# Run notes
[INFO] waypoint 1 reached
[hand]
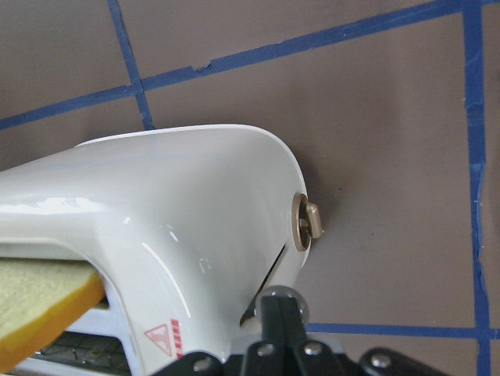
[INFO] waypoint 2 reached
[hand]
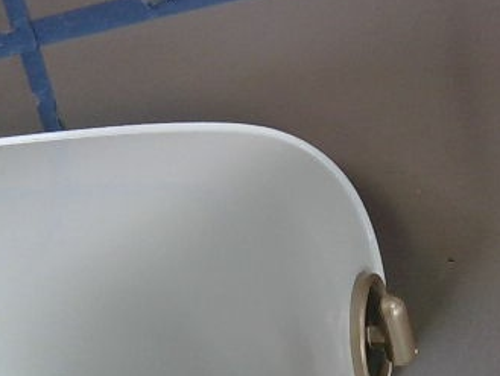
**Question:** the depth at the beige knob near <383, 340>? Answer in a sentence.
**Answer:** Seen from the camera, the beige knob near <383, 340> lies at a depth of 221 millimeters.

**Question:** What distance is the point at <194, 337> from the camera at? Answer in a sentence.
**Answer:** Judging by eye, the point at <194, 337> is 154 millimeters from the camera.

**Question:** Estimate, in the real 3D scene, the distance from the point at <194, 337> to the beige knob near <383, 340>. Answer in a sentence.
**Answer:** Measured point to point, the point at <194, 337> and the beige knob near <383, 340> are 88 millimeters apart.

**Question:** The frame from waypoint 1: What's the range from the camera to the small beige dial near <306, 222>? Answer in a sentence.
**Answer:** Measured from the camera, the small beige dial near <306, 222> is 245 millimeters away.

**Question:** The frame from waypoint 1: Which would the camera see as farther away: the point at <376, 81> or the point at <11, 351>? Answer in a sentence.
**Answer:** Between the point at <11, 351> and the point at <376, 81>, the one that lies farther from the camera is the point at <376, 81>.

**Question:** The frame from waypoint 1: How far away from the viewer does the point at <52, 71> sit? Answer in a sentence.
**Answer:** Seen from the camera, the point at <52, 71> lies at a depth of 327 millimeters.

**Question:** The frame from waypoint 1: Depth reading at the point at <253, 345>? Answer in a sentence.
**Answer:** The distance between the lens and the point at <253, 345> is 116 millimeters.

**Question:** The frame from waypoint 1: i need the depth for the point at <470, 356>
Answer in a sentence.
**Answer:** The estimated depth of the point at <470, 356> from the camera is 288 millimeters.

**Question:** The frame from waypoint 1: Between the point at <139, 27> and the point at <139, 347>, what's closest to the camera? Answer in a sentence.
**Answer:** The point at <139, 27> and the point at <139, 347> differ in depth, and the closer of them is the point at <139, 347>.

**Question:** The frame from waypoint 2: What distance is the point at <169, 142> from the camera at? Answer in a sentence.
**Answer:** The point at <169, 142> appears at a camera distance of 234 millimeters.

